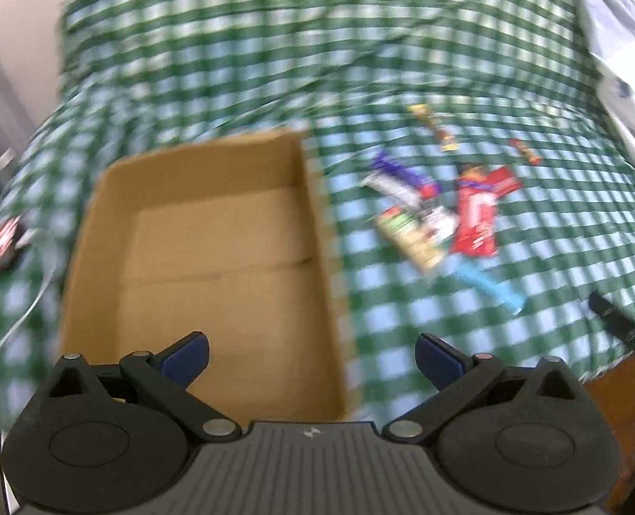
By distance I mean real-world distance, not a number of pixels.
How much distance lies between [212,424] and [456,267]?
405mm

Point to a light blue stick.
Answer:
(489, 287)

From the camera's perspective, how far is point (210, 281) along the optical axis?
1.241 ft

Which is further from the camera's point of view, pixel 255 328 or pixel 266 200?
pixel 266 200

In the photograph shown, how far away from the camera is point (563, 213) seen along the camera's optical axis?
444 millimetres

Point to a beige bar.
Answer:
(411, 236)

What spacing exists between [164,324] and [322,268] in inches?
8.18

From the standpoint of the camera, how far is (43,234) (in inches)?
11.38

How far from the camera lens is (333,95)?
0.563 meters

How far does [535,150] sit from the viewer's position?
0.526m

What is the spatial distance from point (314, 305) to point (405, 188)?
0.784ft

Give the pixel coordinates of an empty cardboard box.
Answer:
(212,247)

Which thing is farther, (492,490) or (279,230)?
(279,230)

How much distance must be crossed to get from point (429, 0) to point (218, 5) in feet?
1.335

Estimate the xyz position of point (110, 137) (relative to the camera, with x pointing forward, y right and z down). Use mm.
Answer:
(447, -368, -214)

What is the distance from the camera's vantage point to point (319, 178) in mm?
498

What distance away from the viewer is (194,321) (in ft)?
1.155

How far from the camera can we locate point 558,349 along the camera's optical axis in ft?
1.075

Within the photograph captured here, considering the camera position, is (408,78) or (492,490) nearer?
(492,490)

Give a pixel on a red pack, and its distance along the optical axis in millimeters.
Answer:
(474, 219), 426 millimeters

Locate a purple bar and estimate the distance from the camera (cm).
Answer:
[402,174], 47.2 cm

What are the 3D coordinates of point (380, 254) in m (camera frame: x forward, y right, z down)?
(0.421, 0.084, -0.004)
